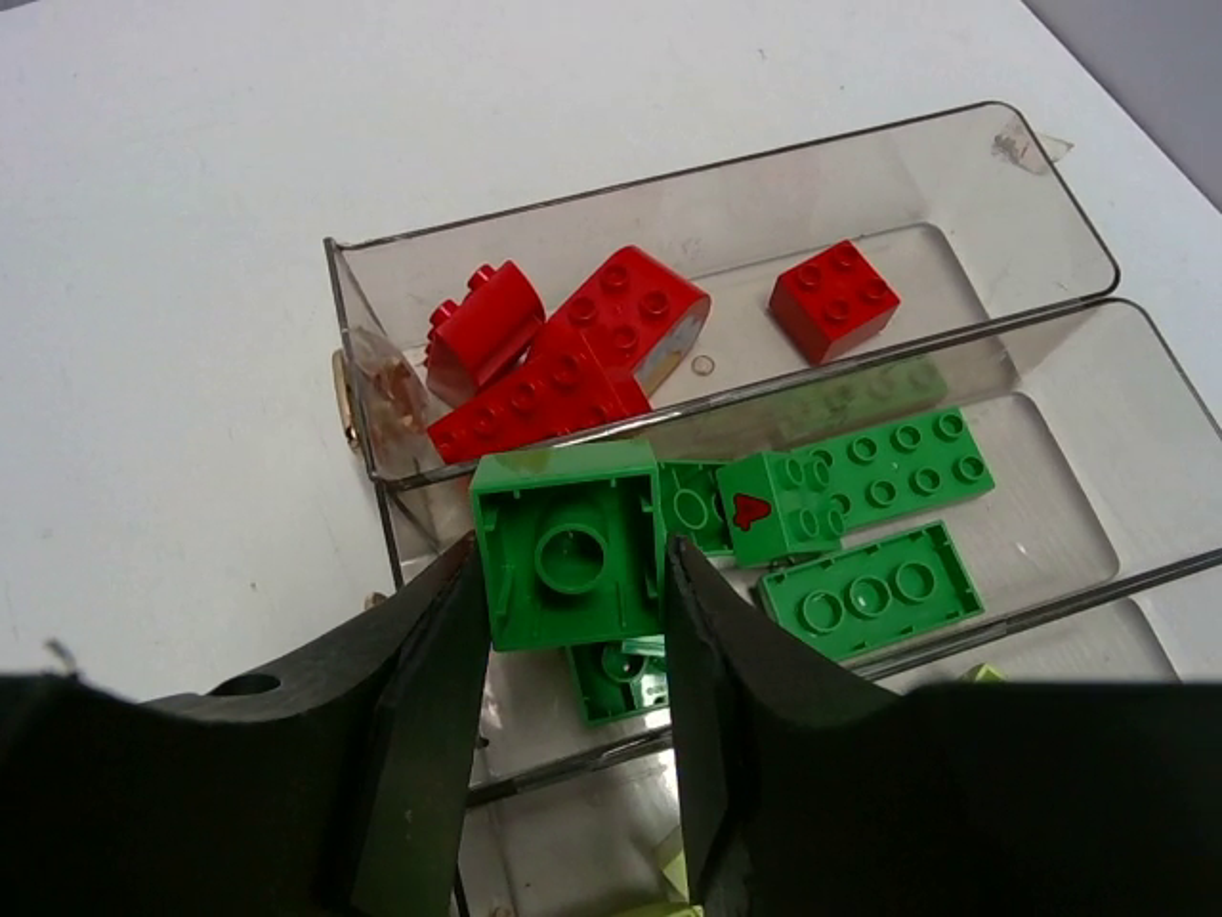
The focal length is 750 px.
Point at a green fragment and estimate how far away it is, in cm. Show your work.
Position in the image: (783, 516)
Edges: (770, 452), (791, 557)
Size in the image = √((791 - 770)² + (557 - 452)²) = 107 px
Physical size ≈ 3.3 cm
Distance from the camera = focal length × physical size / size in the image = 750 × 3.3 / 107 = 23.1 cm
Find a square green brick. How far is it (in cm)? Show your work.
Position in the image: (569, 535)
Edges: (481, 554), (663, 536)
Size in the image = √((663 - 481)² + (554 - 536)²) = 183 px
Physical size ≈ 3.1 cm
Distance from the camera = focal length × physical size / size in the image = 750 × 3.1 / 183 = 12.7 cm
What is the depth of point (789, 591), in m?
0.24
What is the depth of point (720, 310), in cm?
28.5
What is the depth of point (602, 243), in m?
0.25
